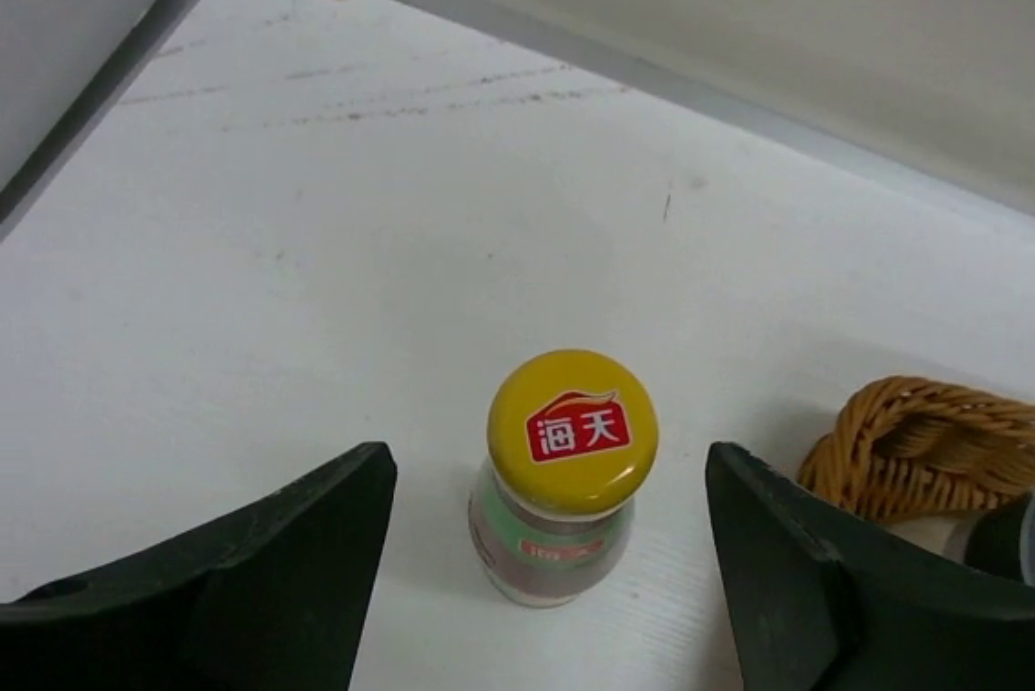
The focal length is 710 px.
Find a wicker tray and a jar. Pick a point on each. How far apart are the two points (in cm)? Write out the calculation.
Wicker tray: pixel (913, 443), depth ≈ 30.7 cm
Jar: pixel (573, 416), depth ≈ 13.6 cm
Offset across the image ≈ 15.1 cm
Depth offset = 30.7 − 13.6 = 17.1 cm
Total distance = √(offset across the image² + depth offset²) = √(15.1² + 17.1²) = 22.8 cm
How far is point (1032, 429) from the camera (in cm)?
28.4
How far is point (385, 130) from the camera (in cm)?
38.1
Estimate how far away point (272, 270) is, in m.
0.348
